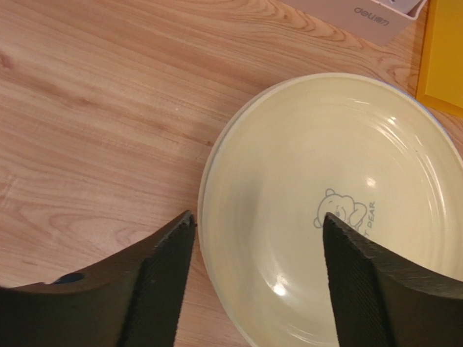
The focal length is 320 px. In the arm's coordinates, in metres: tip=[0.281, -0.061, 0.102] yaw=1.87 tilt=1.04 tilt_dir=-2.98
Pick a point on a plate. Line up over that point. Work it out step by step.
Plate: at (339, 169)
Spot straight below the gripper: (235, 222)
Gap right in the image ≈ 0.081 m
Gap up in the image ≈ 0.041 m
Image right, in the arm's axes = (cos(yaw), sin(yaw)) = (cos(1.87), sin(1.87)) = (-0.295, 0.956)
Image up, in the arm's axes = (-sin(yaw), cos(yaw)) = (-0.956, -0.295)
Move = gap right × image right + gap up × image up = 0.081 × (-0.295, 0.956) + 0.041 × (-0.956, -0.295) = (-0.063, 0.065) m
Target = tip + move = (0.281, -0.061) + (-0.063, 0.065) = (0.218, 0.004) m
Length of the move = √((-0.063)² + 0.065²) = 0.091 m
Lined up before moving (within 0.02 m)? 0.091 ≥ 0.02, so no
